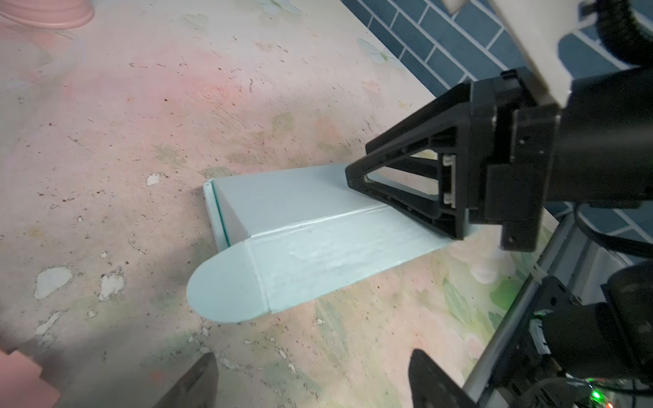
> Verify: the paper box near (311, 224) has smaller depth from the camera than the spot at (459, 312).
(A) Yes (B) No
A
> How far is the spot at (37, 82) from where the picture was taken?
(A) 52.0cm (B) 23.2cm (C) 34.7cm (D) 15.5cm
B
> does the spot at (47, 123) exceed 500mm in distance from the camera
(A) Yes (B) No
B
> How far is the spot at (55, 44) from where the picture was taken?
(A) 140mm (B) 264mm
B
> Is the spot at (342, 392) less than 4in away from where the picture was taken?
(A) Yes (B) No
B
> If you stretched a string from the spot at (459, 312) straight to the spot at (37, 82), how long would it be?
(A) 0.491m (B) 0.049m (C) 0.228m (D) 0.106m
A
